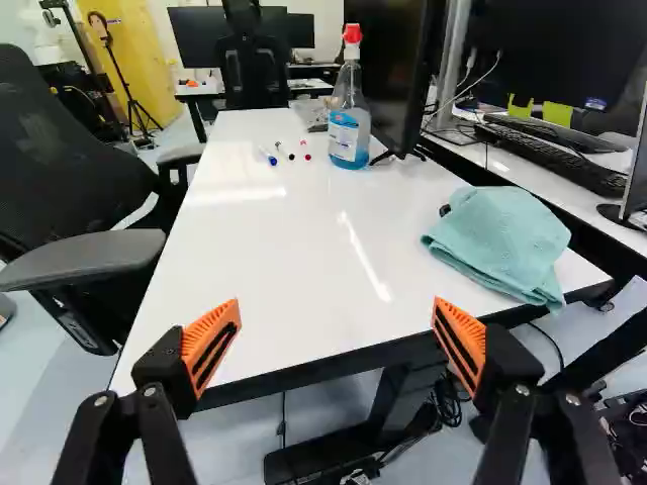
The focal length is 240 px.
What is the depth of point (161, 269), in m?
0.320
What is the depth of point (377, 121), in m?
0.627
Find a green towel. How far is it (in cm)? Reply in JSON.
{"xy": [499, 236], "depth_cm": 30.8}
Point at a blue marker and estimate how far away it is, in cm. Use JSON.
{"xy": [266, 154], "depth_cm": 65.3}
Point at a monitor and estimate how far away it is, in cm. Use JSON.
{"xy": [398, 27], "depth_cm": 46.0}
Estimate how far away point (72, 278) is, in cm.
30.2
